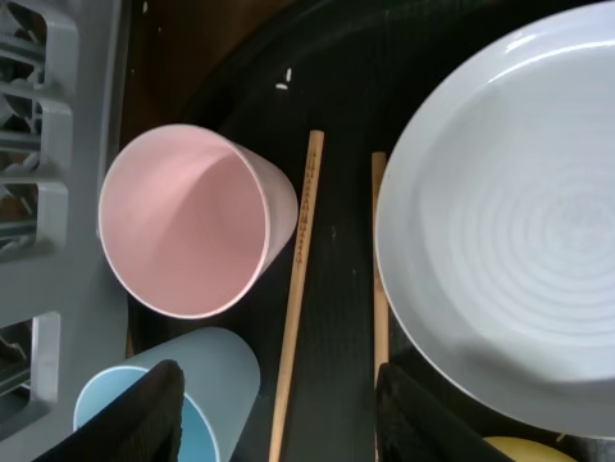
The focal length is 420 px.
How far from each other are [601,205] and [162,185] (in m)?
0.204

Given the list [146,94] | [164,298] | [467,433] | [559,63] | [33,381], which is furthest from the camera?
[146,94]

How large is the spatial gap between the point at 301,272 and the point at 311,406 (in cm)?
8.2

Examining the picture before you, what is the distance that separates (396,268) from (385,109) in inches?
3.24

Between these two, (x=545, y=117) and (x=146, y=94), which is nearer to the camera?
(x=545, y=117)

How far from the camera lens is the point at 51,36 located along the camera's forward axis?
18.9 centimetres

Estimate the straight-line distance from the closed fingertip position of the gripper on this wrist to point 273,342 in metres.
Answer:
0.159

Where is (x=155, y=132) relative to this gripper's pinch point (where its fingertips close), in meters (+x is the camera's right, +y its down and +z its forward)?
(-0.051, -0.072, 0.062)

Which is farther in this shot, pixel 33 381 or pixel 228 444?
pixel 33 381

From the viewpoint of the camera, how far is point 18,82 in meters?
0.178

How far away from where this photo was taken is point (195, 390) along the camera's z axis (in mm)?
178

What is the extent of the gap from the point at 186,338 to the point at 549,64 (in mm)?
223

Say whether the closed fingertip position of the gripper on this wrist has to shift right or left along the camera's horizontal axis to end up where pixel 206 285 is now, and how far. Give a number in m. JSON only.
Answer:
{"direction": "left", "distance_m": 0.038}

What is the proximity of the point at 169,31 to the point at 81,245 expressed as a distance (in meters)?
0.137

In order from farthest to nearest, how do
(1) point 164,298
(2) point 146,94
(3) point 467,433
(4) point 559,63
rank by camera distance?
(2) point 146,94
(4) point 559,63
(1) point 164,298
(3) point 467,433

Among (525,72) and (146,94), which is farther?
(146,94)

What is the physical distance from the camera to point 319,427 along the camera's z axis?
0.250 meters

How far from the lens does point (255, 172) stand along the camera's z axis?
5.97 inches

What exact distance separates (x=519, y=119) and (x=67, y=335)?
261 millimetres

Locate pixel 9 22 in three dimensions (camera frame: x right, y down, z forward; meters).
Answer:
(-0.190, -0.133, 0.249)

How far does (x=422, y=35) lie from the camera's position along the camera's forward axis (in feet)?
0.691

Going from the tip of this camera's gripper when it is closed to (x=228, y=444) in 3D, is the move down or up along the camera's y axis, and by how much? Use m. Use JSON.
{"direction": "down", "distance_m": 0.062}

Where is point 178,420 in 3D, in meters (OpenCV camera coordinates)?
(-0.029, 0.043, 0.093)

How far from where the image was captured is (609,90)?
0.636 feet

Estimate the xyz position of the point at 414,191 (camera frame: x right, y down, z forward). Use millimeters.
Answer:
(54, -20, 215)

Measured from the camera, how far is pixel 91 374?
0.246m

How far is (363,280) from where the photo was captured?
23.3 cm
